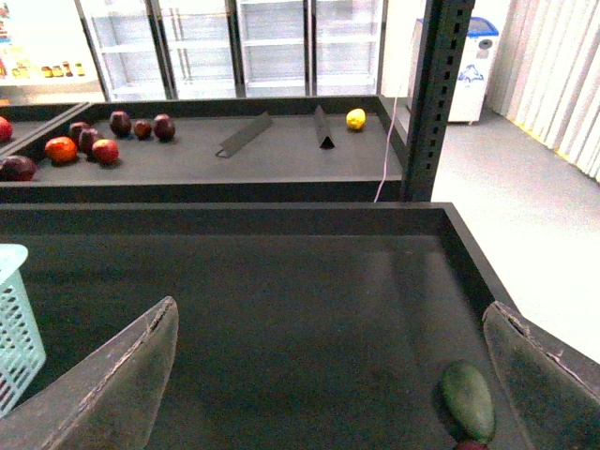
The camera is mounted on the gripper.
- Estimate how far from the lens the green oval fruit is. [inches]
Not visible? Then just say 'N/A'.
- 17.3 inches
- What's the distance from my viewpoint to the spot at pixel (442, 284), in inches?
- 26.7 inches
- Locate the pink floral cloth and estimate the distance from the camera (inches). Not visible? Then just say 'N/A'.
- N/A
